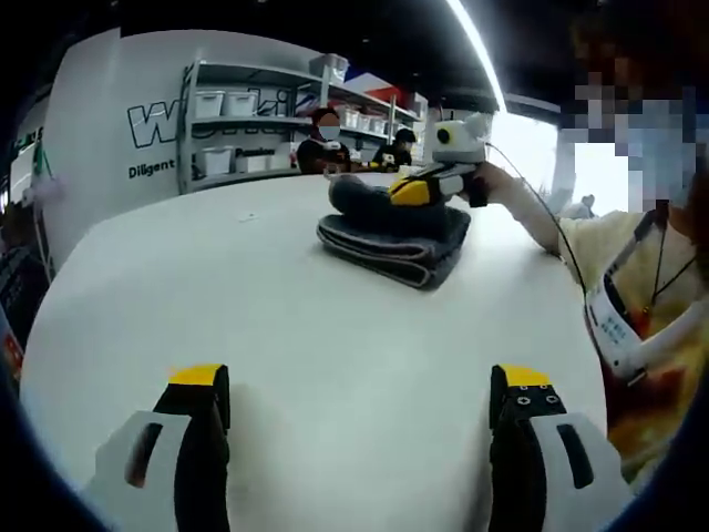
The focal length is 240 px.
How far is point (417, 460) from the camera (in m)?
0.084
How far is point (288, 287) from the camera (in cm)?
22.1
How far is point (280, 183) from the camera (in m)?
0.917
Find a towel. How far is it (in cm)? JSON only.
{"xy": [410, 244], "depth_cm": 23.0}
